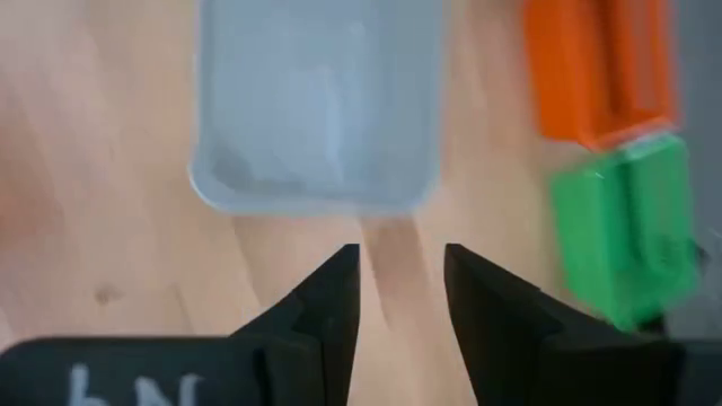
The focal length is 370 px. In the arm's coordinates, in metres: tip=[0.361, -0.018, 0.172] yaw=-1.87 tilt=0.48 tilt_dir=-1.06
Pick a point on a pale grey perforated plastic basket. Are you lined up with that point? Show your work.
Pale grey perforated plastic basket: at (318, 107)
Spot straight below the gripper: (294, 222)
Gap right in the picture ≈ 0.017 m
Gap up in the picture ≈ 0.087 m
Picture right, in the arm's axes = (cos(yaw), sin(yaw)) = (cos(-1.87), sin(-1.87)) = (-0.295, -0.956)
Picture up, in the arm's axes = (-sin(yaw), cos(yaw)) = (0.956, -0.295)
Move = gap right × picture right + gap up × picture up = 0.017 × (-0.295, -0.956) + 0.087 × (0.956, -0.295) = (0.078, -0.042) m
Goal = tip + move = (0.361, -0.018) + (0.078, -0.042) = (0.439, -0.060) m
Distance to move = √(0.078² + (-0.042)²) = 0.089 m
Lined up (within 0.02 m)? 0.089 ≥ 0.02, so no
